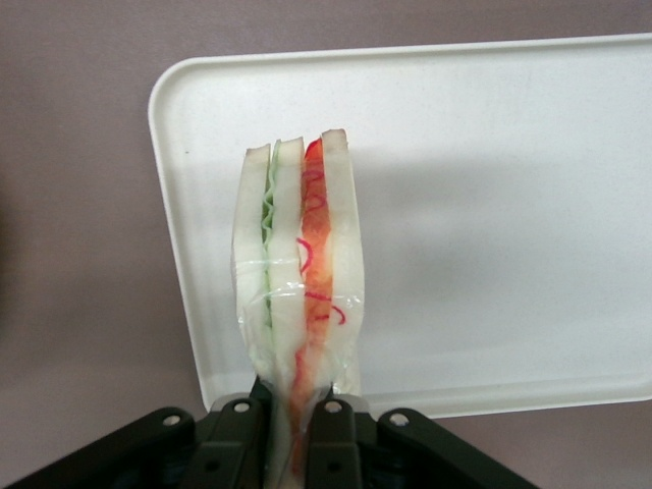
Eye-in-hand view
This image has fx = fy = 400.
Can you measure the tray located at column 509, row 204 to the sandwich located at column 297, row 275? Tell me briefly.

That's roughly 7.5 inches.

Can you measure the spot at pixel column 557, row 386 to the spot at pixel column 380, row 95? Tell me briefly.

That's roughly 10.6 inches.

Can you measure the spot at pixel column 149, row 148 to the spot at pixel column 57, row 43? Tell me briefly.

That's roughly 2.9 inches.

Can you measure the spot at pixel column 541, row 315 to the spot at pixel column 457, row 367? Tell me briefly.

That's roughly 2.9 inches.

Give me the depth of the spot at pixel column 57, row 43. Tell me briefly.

Looks like 9.0 inches.

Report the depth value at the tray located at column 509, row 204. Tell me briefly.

About 10.6 inches from the camera.

